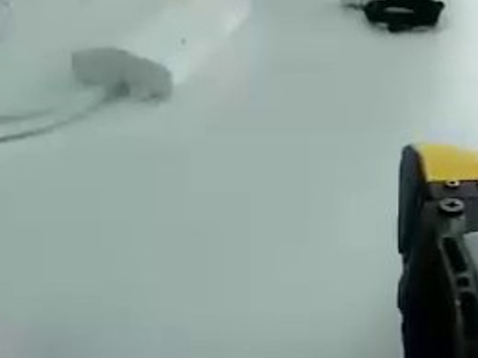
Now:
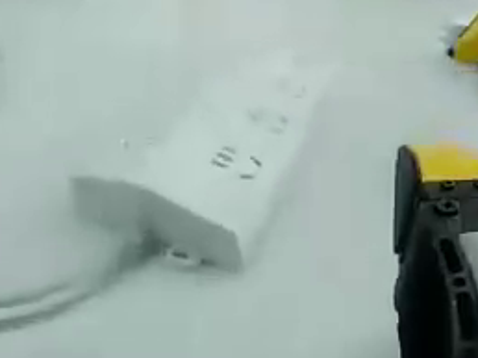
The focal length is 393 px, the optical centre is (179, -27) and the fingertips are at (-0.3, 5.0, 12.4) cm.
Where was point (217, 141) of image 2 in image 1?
[166, 32]
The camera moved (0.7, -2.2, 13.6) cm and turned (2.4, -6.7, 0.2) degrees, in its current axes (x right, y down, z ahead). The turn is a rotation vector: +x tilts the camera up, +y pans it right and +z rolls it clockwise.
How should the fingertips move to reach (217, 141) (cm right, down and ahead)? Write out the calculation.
Same point in image 1: (166, 32)
Lens distortion: too large to triangulate
Estimated depth ~ 19.0 cm
Right of the camera ~ 2.0 cm
Down from the camera ~ 8.7 cm
Offset = (right, down, depth) - fingertips = (2.0, 8.7, 19.0) - (-0.3, 5.0, 12.4) = (2.3, 3.7, 6.6) cm
Is that point where the fingertips would close? no
